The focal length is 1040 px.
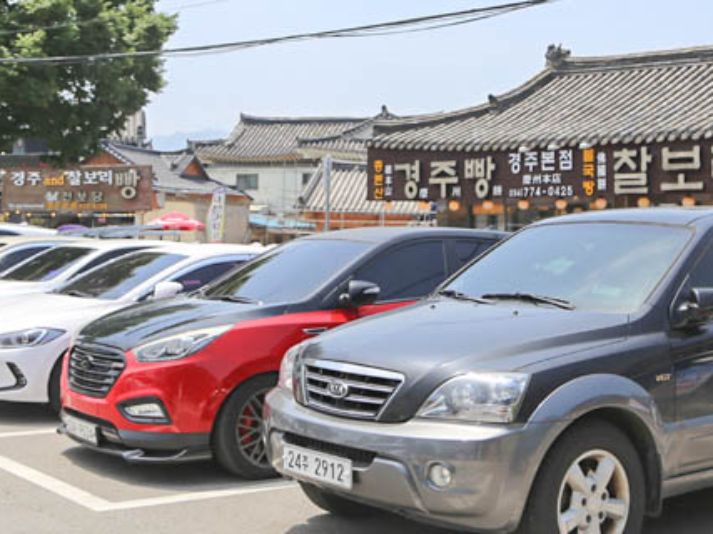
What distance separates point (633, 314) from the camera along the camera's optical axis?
16.4 ft

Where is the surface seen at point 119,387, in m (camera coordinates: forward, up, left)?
(6.43, -0.76, 1.49)

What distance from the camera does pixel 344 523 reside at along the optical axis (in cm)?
561

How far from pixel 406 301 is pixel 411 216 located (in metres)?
28.0

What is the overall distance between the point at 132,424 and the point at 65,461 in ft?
3.39

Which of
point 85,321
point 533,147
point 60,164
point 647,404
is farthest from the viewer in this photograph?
point 60,164

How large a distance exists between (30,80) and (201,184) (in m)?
34.5

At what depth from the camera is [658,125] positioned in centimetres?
1972

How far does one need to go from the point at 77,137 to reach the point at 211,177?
34983mm

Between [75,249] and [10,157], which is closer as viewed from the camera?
[75,249]

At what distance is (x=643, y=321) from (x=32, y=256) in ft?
29.9

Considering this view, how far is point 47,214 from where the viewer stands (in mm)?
34842

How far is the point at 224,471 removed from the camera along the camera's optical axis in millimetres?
6840

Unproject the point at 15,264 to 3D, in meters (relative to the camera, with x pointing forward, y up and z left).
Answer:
(12.60, 0.03, 4.21)

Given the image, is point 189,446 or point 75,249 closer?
point 189,446

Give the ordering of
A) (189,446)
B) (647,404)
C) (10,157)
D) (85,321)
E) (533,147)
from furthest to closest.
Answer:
(10,157) → (533,147) → (85,321) → (189,446) → (647,404)

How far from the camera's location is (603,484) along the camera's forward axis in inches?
184

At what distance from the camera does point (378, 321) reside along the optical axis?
536 centimetres

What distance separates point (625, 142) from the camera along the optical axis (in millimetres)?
18100

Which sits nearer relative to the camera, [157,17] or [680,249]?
[680,249]

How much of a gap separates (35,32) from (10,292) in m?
15.6

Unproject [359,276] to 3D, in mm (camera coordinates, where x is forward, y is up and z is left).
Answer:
(7157, -63, -21)

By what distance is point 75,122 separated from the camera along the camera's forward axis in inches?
1056
